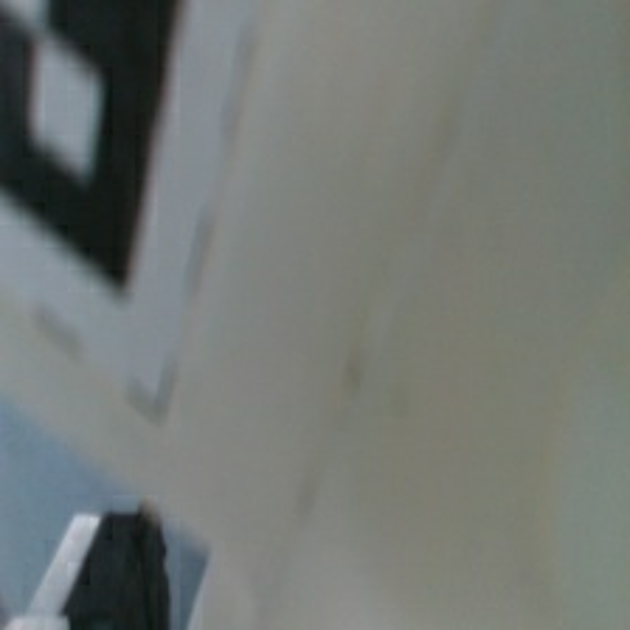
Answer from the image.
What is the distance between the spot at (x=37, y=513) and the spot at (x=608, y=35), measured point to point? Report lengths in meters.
around 0.204 m

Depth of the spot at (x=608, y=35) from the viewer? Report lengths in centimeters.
around 10.8 cm

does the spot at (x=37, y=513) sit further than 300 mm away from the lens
no

